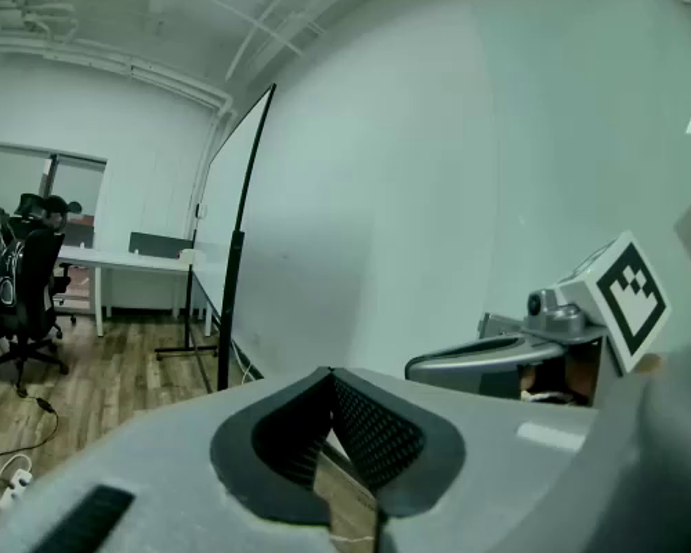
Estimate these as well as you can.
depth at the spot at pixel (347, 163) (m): 1.07
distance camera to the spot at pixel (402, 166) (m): 0.84
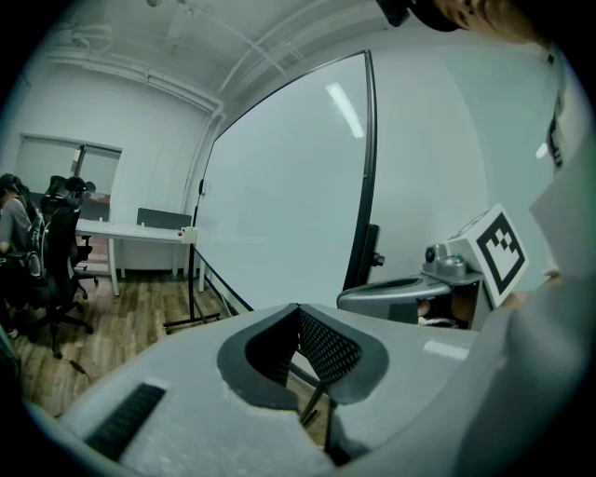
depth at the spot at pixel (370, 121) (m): 0.23
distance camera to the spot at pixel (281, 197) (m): 0.37
